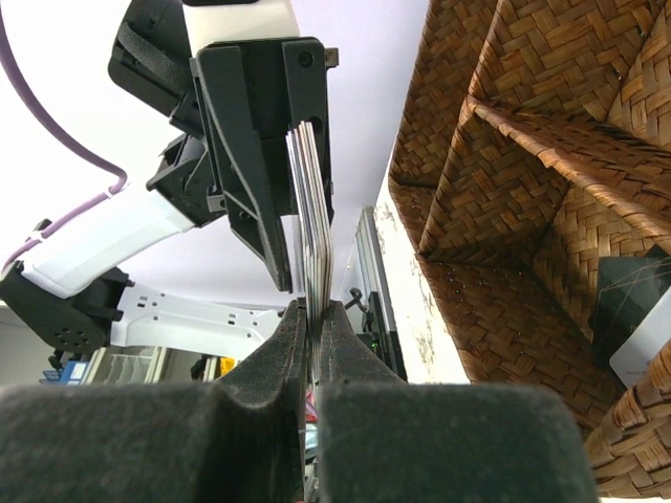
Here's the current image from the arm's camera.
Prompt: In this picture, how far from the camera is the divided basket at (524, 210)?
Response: Depth: 24.0cm.

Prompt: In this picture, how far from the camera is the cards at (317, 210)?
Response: Depth: 13.4cm.

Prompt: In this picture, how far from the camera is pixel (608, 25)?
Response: Depth: 18.8cm.

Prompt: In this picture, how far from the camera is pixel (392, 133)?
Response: Depth: 66.7cm.

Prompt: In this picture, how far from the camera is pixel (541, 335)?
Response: Depth: 20.9cm.

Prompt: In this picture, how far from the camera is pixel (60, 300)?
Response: Depth: 42.2cm.

